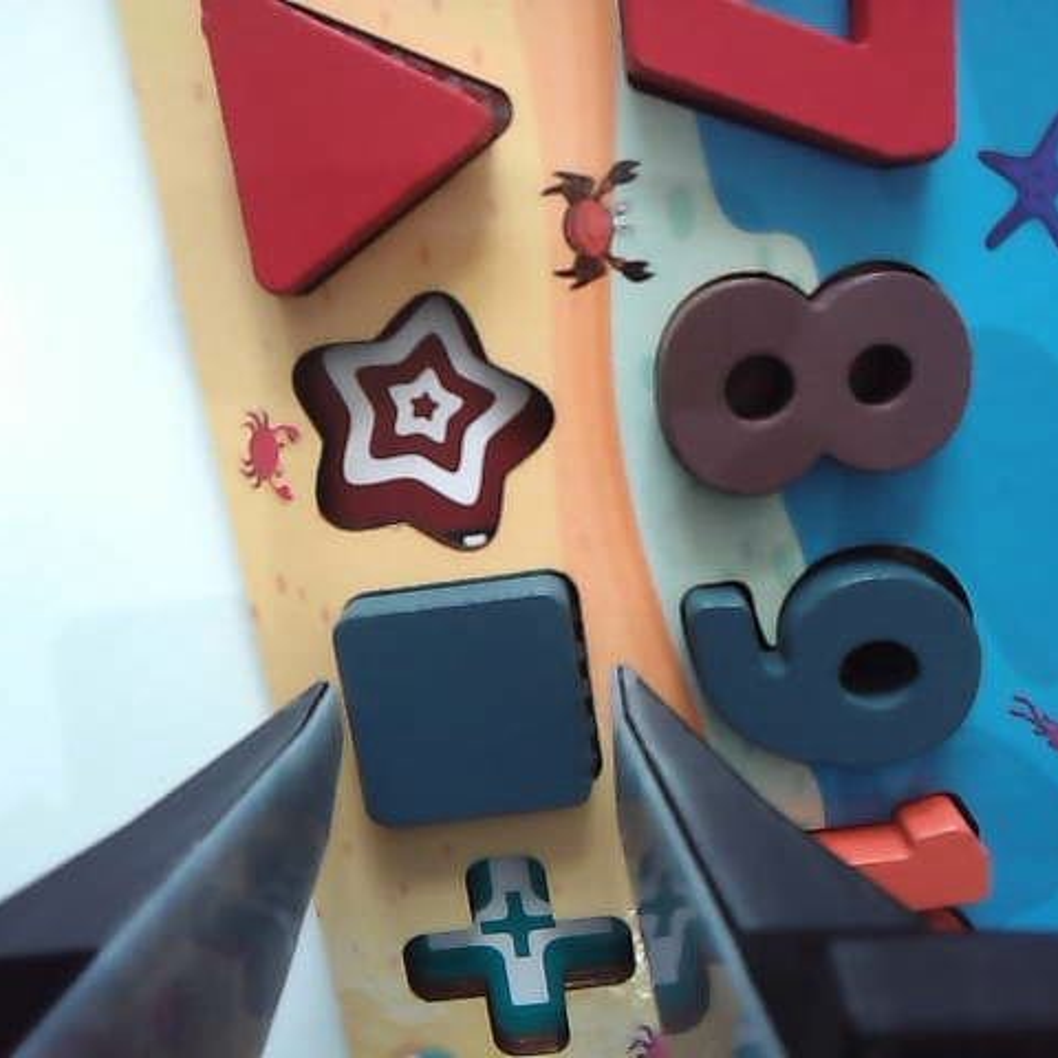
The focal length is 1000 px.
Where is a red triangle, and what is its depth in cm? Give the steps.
Pixel: (347, 126)
Edges: (231, 150), (503, 94)
Span in the image = √((503 − 231)² + (150 − 94)²) = 278 px
Real span ≈ 3.4 cm
Distance from the camera = focal length × real span / span in the image = 1000 × 3.4 / 278 = 12.2 cm
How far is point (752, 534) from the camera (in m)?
0.14
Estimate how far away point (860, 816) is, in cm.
15.0
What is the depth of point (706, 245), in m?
0.13
